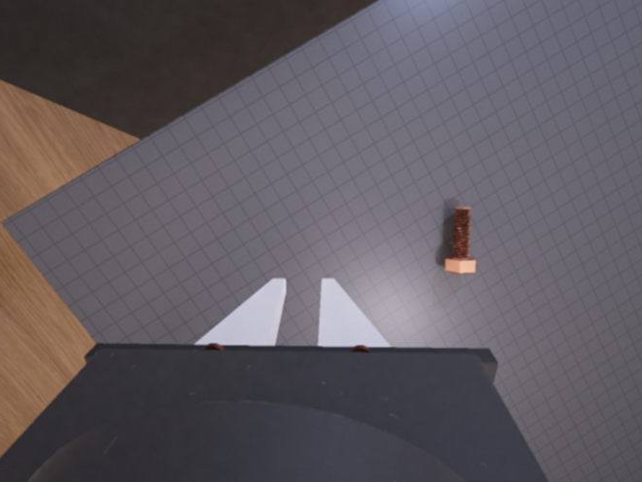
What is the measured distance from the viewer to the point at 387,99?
0.388 meters

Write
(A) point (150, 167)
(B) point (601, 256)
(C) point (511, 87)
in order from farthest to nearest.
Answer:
(B) point (601, 256) → (C) point (511, 87) → (A) point (150, 167)

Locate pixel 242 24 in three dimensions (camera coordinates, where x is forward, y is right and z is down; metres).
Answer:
(0.790, -0.176, -0.485)

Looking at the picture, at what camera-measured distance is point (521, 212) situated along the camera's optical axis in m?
0.427

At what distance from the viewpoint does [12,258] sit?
111.3cm

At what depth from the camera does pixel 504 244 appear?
0.429 m

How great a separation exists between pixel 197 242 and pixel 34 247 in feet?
0.534

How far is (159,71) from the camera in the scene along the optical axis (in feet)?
2.543

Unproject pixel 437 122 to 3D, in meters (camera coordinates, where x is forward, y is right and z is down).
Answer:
(0.399, 0.132, -0.134)

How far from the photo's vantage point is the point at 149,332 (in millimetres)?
385

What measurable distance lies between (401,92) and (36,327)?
4.462 feet

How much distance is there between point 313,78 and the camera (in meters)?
0.375

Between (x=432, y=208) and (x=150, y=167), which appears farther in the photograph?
(x=432, y=208)

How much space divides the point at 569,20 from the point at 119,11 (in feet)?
2.017

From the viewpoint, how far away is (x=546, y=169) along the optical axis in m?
0.424

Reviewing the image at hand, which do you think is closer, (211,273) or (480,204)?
(211,273)

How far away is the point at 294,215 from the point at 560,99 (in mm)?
341
